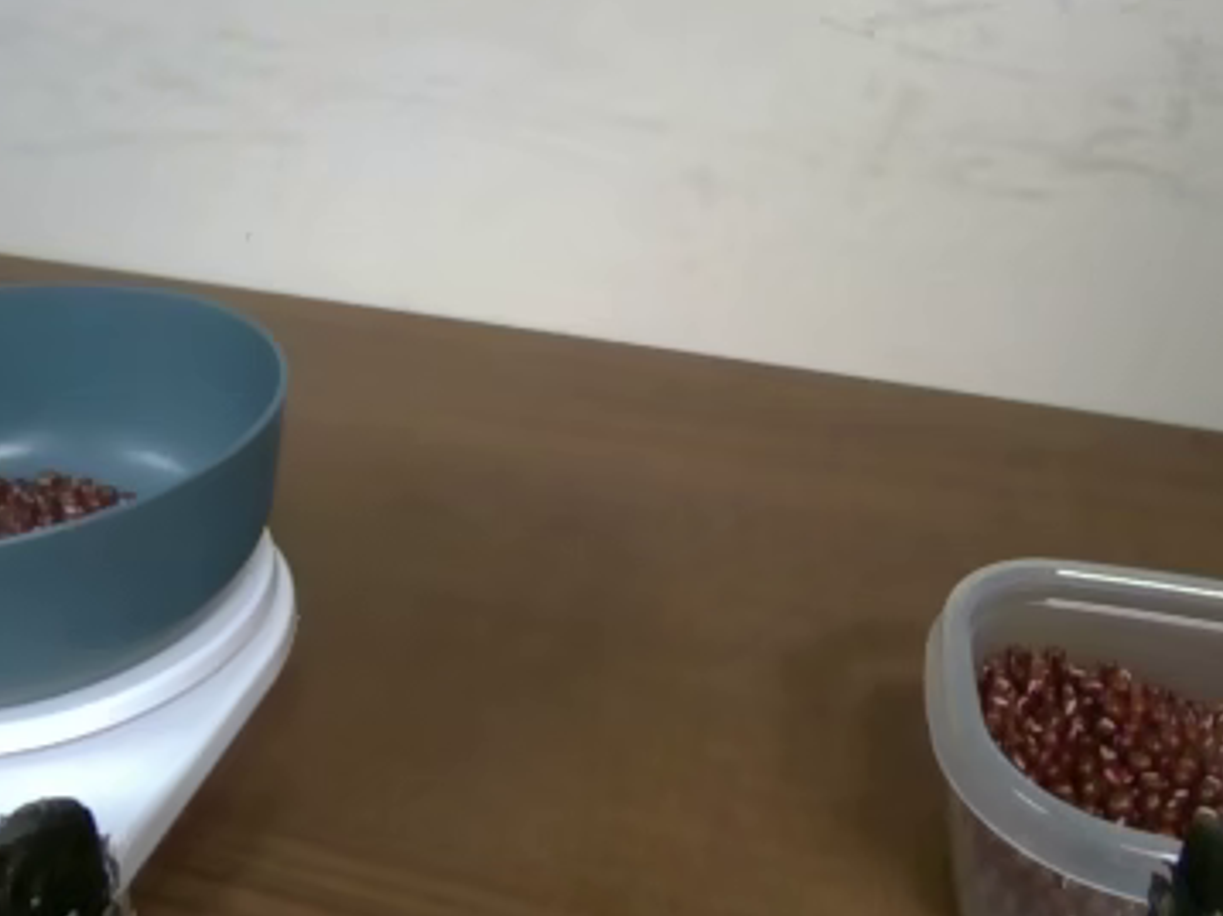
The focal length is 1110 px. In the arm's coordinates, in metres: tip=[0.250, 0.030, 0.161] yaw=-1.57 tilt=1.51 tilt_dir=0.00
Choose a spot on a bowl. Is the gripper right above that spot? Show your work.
Bowl: pixel (97, 381)
Spot straight below the gripper: below the picture
Error right in the picture ≈ -0.188 m
Error up in the picture ≈ 0.286 m
Picture right, in the arm's axes = (cos(yaw), sin(yaw)) = (cos(-1.57), sin(-1.57)) = (0.001, -1.000)
Picture up, in the arm's axes = (-sin(yaw), cos(yaw)) = (1.000, 0.001)
Move = error right × picture right + error up × picture up = -0.188 × (0.001, -1.000) + 0.286 × (1.000, 0.001) = (0.286, 0.188) m
Target = tip + move = (0.250, 0.030) + (0.286, 0.188) = (0.536, 0.218) m
Length of the move = √(0.286² + 0.188²) = 0.342 m
Lined up (within 0.02 m)? 0.342 ≥ 0.02, so no
